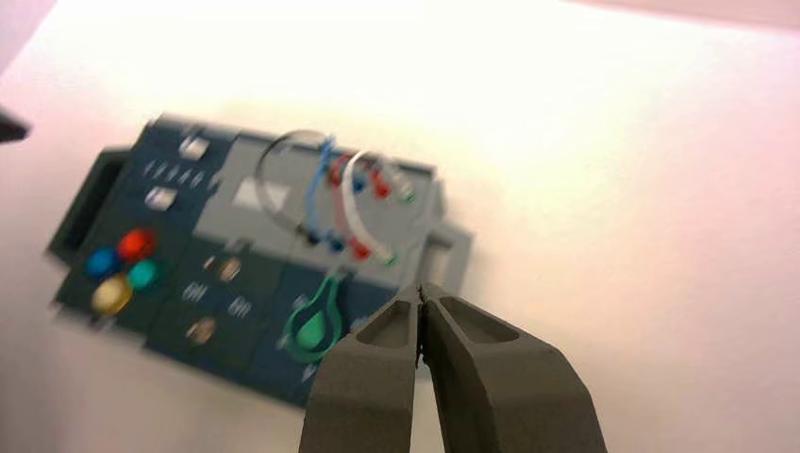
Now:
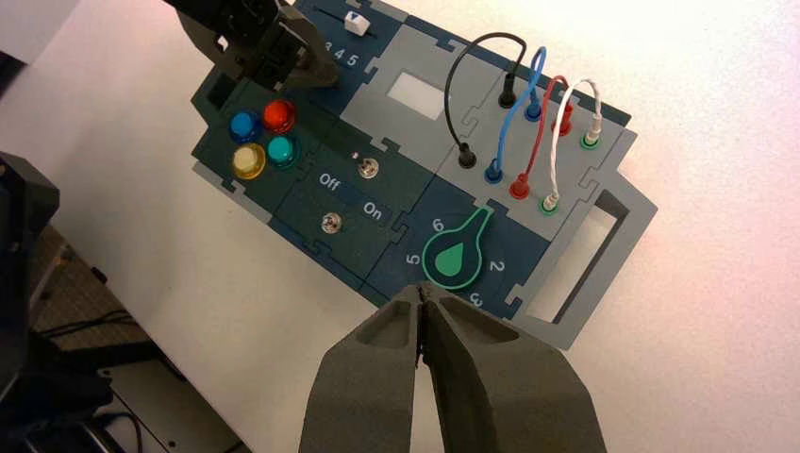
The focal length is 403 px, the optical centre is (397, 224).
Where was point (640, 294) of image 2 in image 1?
[500, 310]
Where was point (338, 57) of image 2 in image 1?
[185, 177]
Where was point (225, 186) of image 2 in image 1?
[95, 321]
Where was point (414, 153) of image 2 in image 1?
[267, 244]
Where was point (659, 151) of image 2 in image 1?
[480, 187]
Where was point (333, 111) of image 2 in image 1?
[189, 225]
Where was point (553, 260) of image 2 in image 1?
hidden
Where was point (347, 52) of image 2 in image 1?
[193, 172]
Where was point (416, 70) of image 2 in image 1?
[255, 173]
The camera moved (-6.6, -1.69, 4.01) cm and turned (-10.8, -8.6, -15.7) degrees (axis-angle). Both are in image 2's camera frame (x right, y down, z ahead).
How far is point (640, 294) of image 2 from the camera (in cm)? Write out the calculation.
Match in image 1: (500, 310)
Lens distortion: small
With the camera's turn undone = (500, 310) rotated by (10.8, 8.6, 15.7) degrees = (545, 269)
Parallax in x = 545 - 640 = -95 px
Pixels from centre = 545 - 397 = 148 px
Depth = (focal length * move right - pixels from centre * move ahead) / parallax = (403 * (-6.6) - 148 * 4.01) / (-95) = (-2659.8 - 593.48) / (-95) = -3253.28 / (-95) = 34.2 cm
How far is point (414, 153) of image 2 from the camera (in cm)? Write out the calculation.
Match in image 1: (267, 244)
Lens distortion: small
With the camera's turn undone = (267, 244) rotated by (10.8, 8.6, 15.7) degrees = (339, 142)
Parallax in x = 339 - 414 = -75 px
Pixels from centre = 339 - 397 = -58 px
Depth = (focal length * move right - pixels from centre * move ahead) / parallax = (403 * (-6.6) - (-58) * 4.01) / (-75) = (-2659.8 - (-232.58)) / (-75) = -2427.22 / (-75) = 32.4 cm
